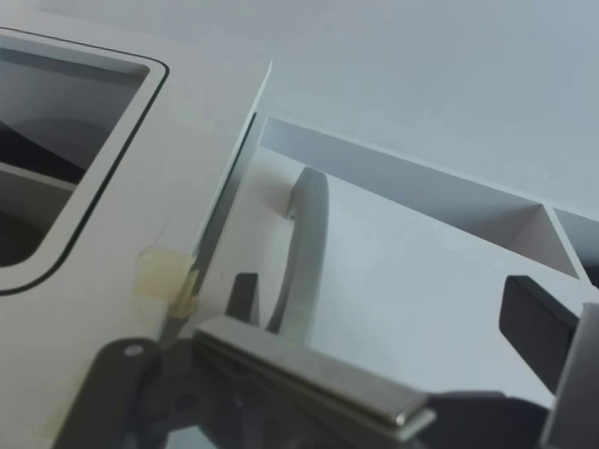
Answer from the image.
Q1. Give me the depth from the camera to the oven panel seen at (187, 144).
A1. About 224 mm.

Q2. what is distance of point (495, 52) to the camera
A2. Estimated at 376 mm.

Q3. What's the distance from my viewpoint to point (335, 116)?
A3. That's 424 mm.

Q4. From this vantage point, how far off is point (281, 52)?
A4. It's 395 mm away.

